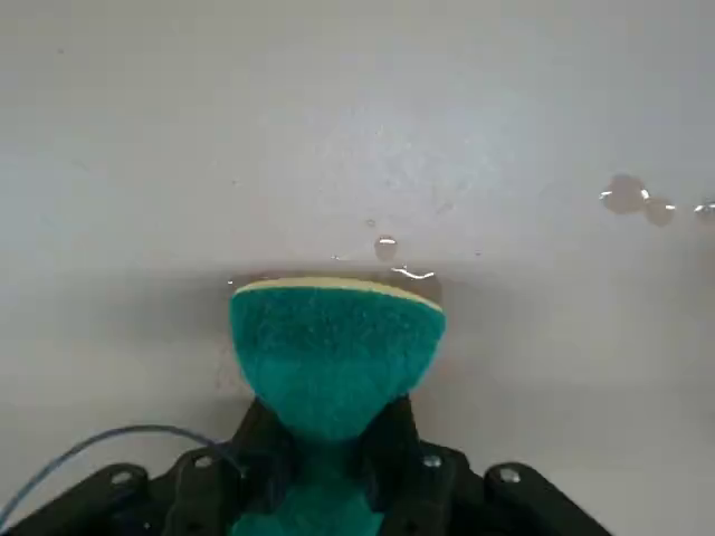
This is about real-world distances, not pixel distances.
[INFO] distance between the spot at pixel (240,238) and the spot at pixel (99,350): 8.3 centimeters
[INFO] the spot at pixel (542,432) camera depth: 19.5 centimeters
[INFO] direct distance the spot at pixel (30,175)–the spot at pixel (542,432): 25.5 centimeters
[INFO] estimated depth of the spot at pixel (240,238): 18.9 centimeters
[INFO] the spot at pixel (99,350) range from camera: 19.5 centimeters
